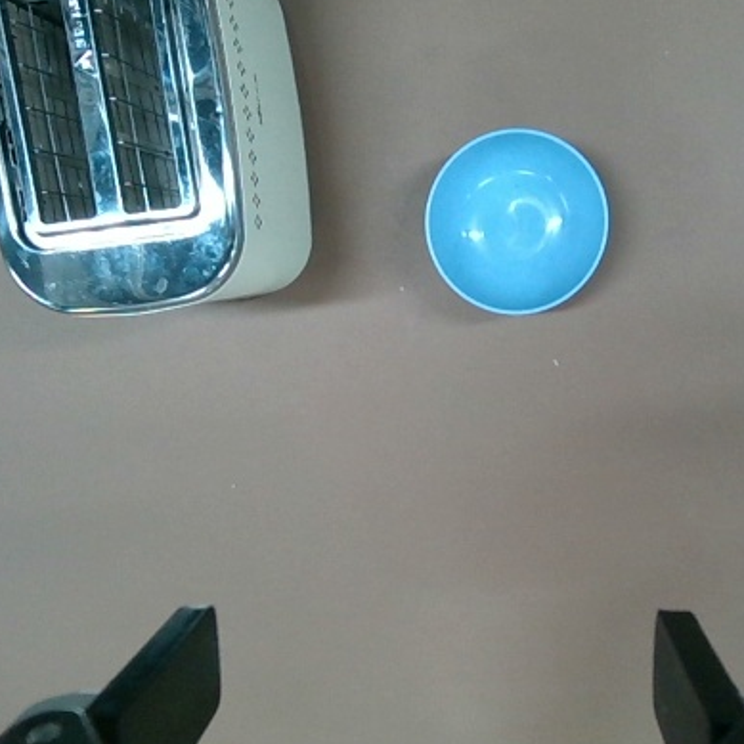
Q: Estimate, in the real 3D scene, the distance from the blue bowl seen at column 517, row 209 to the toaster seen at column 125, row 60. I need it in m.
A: 0.289 m
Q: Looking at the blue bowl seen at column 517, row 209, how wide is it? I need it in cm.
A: 13.9 cm
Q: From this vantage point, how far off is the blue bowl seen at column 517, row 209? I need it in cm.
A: 58.9 cm
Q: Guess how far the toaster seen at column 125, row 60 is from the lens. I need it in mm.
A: 435 mm
